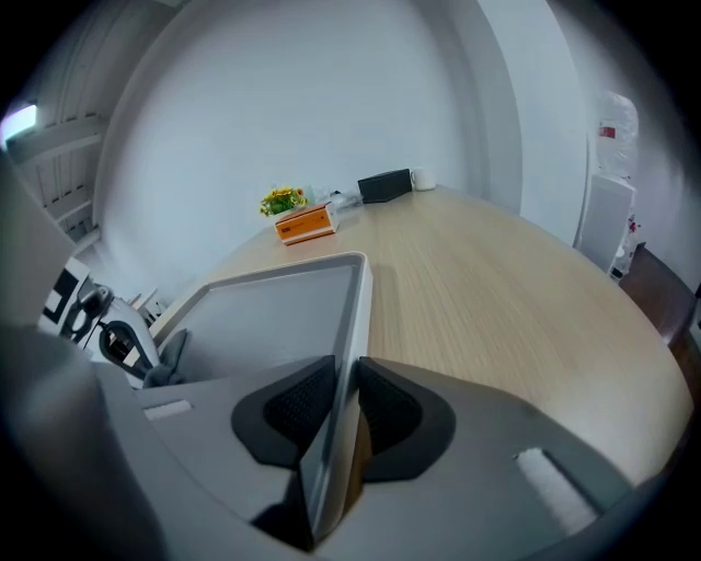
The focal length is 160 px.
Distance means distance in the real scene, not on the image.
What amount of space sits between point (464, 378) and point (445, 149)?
957mm

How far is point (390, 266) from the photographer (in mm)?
224

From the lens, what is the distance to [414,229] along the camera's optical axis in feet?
1.004

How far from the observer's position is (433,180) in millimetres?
588

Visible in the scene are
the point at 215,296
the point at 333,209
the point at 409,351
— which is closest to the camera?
the point at 409,351

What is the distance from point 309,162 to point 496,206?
2.640 ft

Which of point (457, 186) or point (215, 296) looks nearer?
point (215, 296)

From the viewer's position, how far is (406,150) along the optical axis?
652 millimetres

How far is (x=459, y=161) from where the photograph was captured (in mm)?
640

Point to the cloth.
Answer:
[171, 355]

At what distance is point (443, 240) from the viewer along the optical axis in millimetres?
244

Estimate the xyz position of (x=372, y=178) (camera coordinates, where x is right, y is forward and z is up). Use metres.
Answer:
(0.084, 0.573, 0.384)

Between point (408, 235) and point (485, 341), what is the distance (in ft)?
0.756

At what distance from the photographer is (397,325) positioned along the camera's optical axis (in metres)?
0.143

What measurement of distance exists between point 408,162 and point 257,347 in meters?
0.907

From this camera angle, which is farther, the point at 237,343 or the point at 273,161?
the point at 273,161

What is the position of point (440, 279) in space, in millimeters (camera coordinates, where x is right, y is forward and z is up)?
(102, 174, -2)

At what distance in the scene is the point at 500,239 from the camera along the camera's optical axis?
0.655 feet
